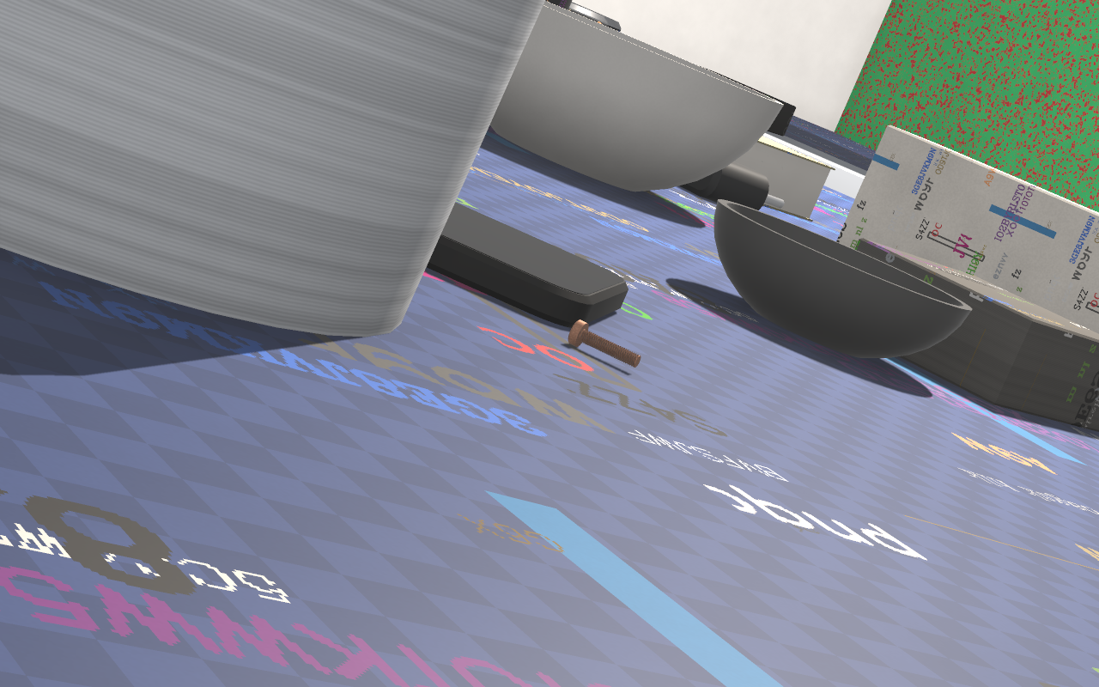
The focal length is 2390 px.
(1) depth from camera for the spot at x=276, y=178
Solution: 39 cm
(2) Estimate how far from the lens the spot at x=786, y=213 is.
Solution: 129 cm
(3) Straight-line distance, the box seen at x=1007, y=346 to the bolt seen at x=600, y=344?
Solution: 28 cm
(4) What distance is there between the spot at x=554, y=415 and the bowl seen at x=625, y=106?
Solution: 52 cm
